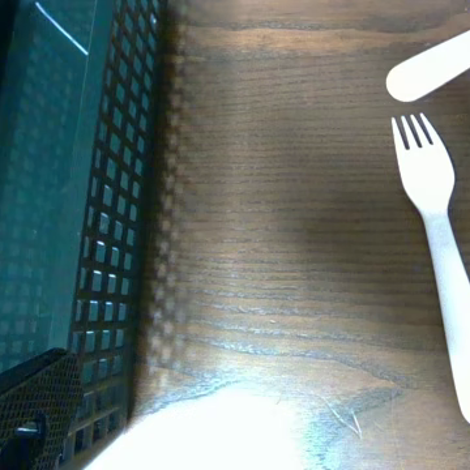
in the picture, is the white fork seen at (426, 167) down or up relative to the white spoon seen at (431, 67)? Answer: down
Horizontally in the image, which side of the gripper is the white fork seen at (426, 167) on? Answer: right
Judging by the picture, is the gripper right of the white spoon seen at (431, 67) or left of it? Answer: left
